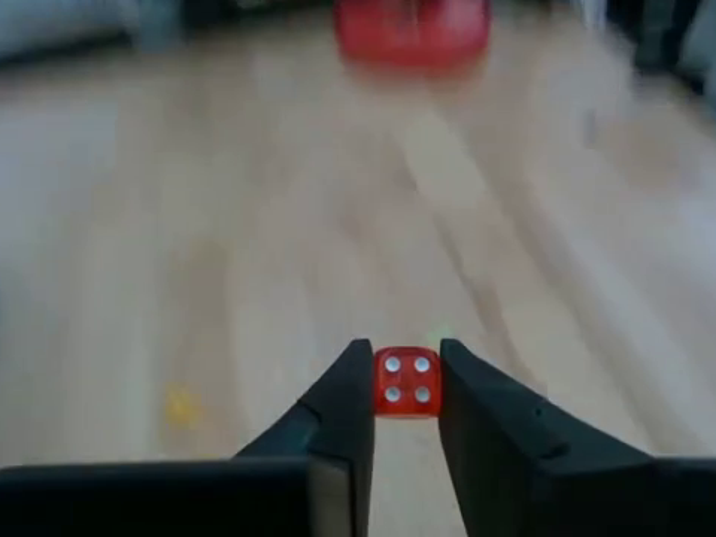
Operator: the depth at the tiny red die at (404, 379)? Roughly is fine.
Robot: ~0.10 m
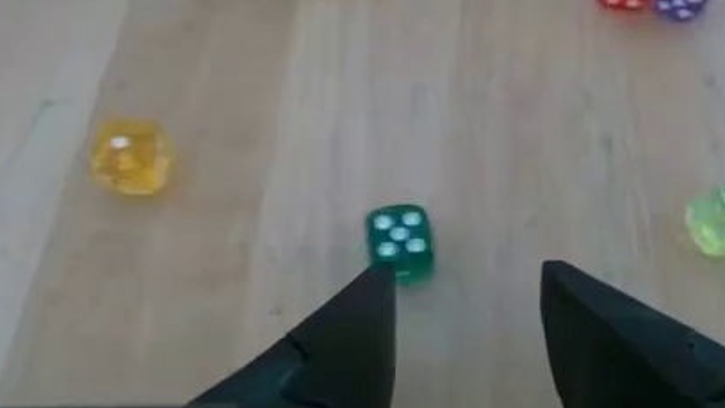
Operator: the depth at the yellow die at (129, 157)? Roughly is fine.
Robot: ~0.13 m
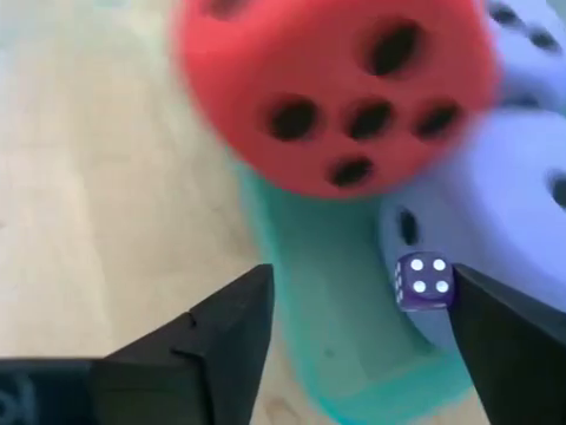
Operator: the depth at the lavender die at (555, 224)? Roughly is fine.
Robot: ~0.12 m
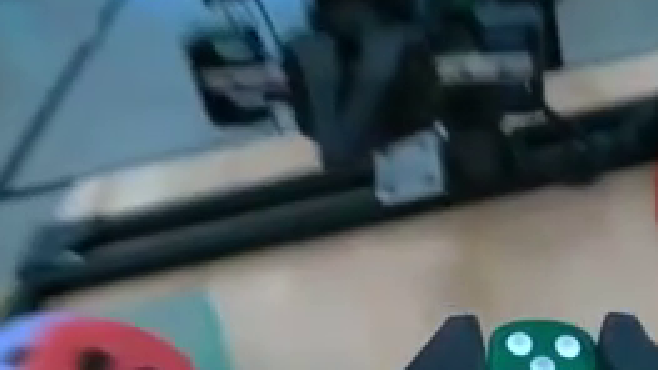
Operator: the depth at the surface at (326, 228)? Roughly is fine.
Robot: ~0.63 m
